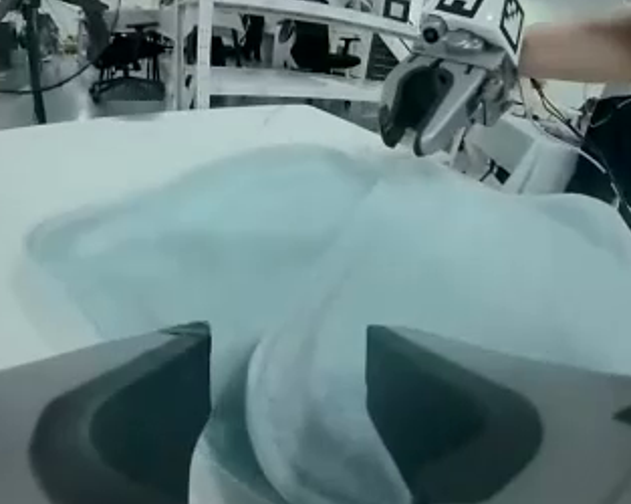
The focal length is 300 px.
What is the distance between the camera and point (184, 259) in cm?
17.8

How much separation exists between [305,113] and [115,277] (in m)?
0.438

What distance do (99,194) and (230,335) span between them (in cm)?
17.0

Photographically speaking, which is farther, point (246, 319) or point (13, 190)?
point (13, 190)

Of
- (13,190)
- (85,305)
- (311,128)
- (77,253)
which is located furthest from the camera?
(311,128)

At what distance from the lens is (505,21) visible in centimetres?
20.1

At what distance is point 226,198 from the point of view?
0.240 metres

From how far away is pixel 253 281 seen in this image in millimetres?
176

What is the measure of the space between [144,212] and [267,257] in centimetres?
10.1

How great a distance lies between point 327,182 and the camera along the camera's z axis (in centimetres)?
28.7

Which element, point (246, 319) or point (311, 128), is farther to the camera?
point (311, 128)

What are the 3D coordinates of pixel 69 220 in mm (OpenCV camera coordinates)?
(-175, -15, 179)

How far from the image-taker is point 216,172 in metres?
0.272

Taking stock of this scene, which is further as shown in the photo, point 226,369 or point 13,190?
point 13,190

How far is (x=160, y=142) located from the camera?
12.20 inches

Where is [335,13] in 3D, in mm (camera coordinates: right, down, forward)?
(109, -1030, 1073)

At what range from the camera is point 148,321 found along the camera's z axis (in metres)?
0.146

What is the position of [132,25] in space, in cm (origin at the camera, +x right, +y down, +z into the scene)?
(-135.1, -161.8, 159.8)

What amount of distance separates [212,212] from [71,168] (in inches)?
6.39

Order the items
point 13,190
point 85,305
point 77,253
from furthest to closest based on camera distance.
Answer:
point 13,190 → point 77,253 → point 85,305

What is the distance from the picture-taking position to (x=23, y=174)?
0.207 meters

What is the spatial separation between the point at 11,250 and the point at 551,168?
64.87 inches

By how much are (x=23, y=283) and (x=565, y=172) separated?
1.712 meters
